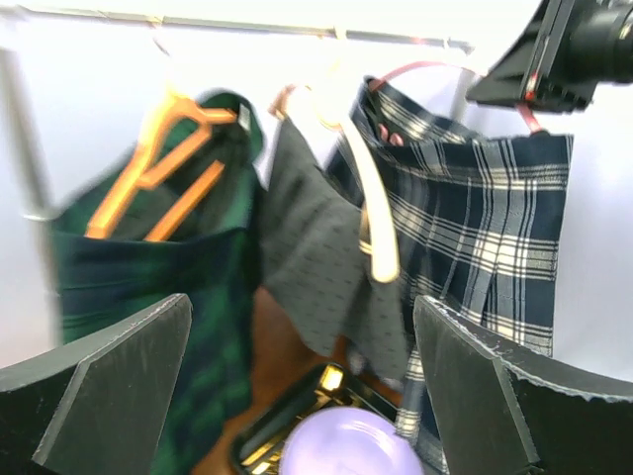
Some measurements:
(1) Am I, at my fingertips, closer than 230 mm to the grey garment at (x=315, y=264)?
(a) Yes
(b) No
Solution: (b) No
